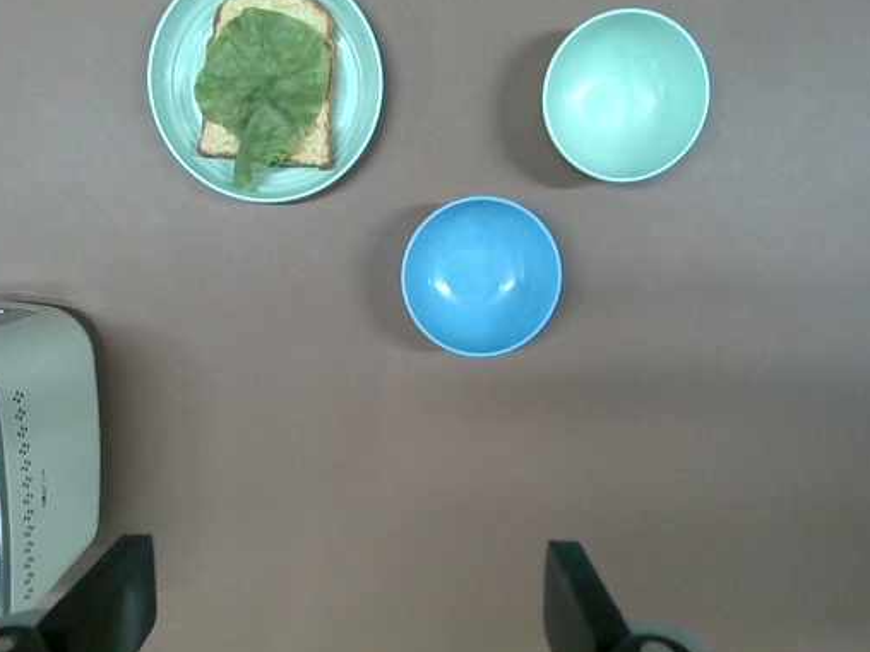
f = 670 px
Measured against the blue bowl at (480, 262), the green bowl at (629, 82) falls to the right in the image.
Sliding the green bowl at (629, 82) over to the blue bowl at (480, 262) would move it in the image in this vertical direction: down.
